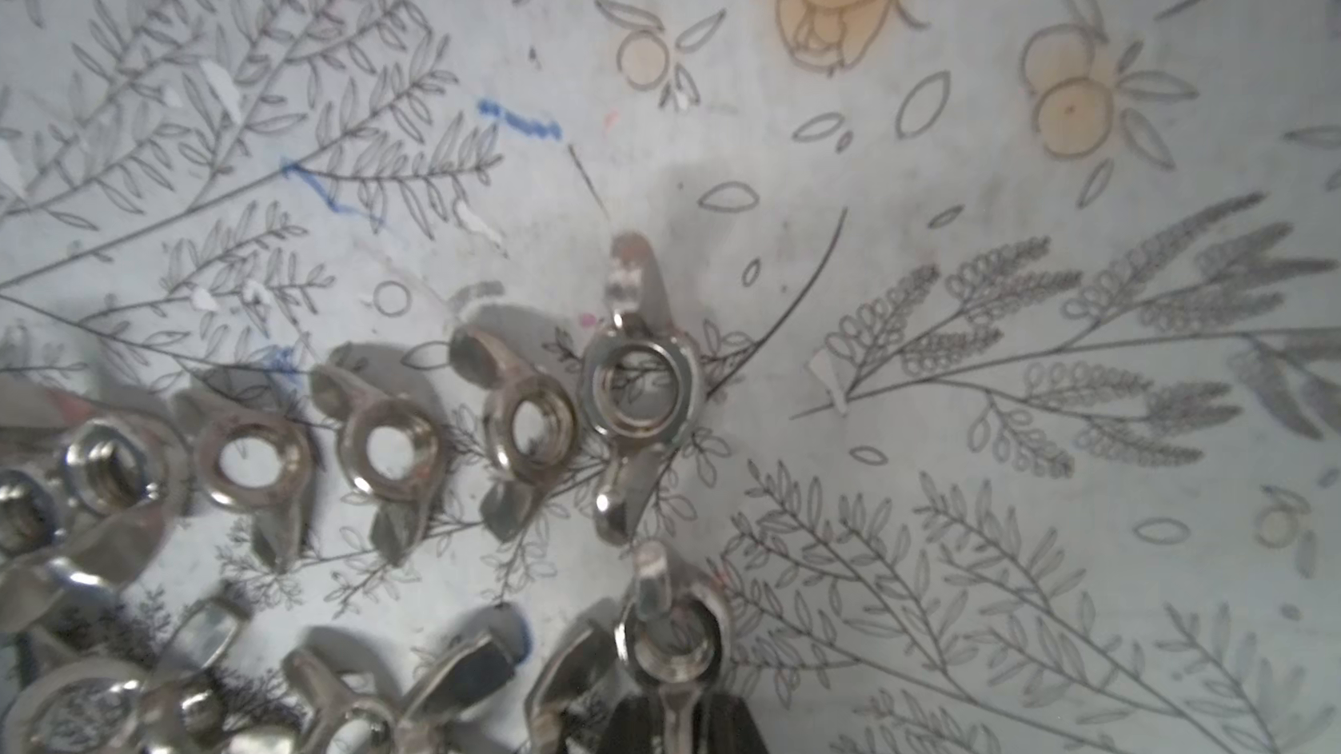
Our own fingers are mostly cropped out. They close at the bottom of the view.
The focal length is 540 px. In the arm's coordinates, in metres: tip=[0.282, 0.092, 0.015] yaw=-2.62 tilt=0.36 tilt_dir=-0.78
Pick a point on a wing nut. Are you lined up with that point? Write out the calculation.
Wing nut: pixel (674, 648)
Spot straight below the gripper: (680, 728)
Error right in the image ≈ -0.001 m
Error up in the image ≈ 0.014 m
Image right, in the arm's axes = (cos(yaw), sin(yaw)) = (cos(-2.62), sin(-2.62)) = (-0.867, -0.498)
Image up, in the arm's axes = (-sin(yaw), cos(yaw)) = (0.498, -0.867)
Move = error right × image right + error up × image up = -0.001 × (-0.867, -0.498) + 0.014 × (0.498, -0.867) = (0.008, -0.012) m
Target = tip + move = (0.282, 0.092) + (0.008, -0.012) = (0.290, 0.080) m
Length of the move = √(0.008² + (-0.012)²) = 0.014 m
Lined up (within 0.02 m)? 0.014 < 0.02, so yes
